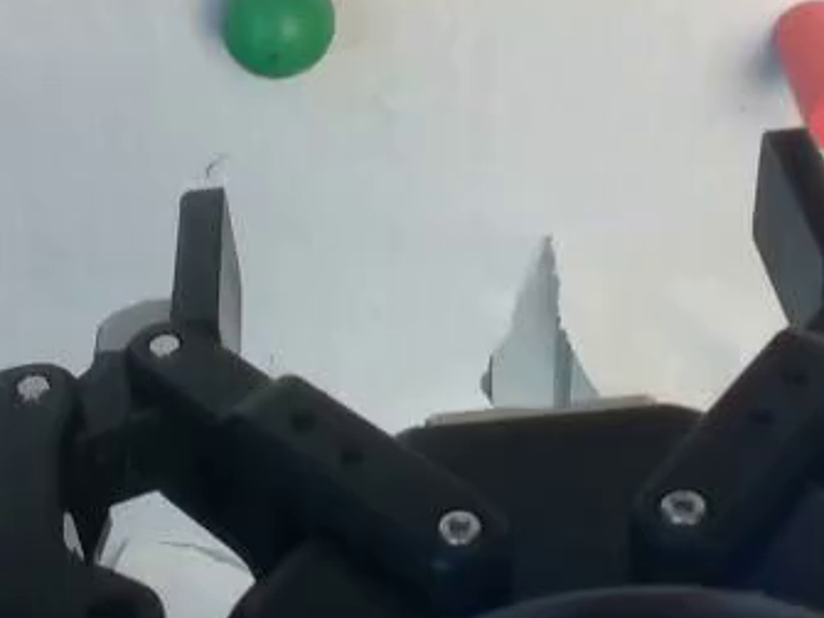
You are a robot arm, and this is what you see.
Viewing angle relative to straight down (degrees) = 44
